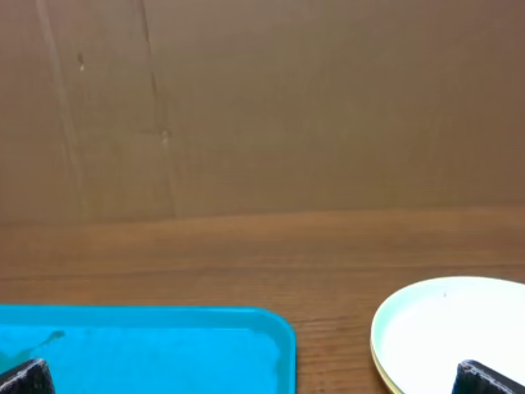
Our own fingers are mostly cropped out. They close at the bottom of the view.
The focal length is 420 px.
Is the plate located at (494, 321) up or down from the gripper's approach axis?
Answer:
Down.
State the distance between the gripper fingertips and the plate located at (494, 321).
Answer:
13.7 inches.
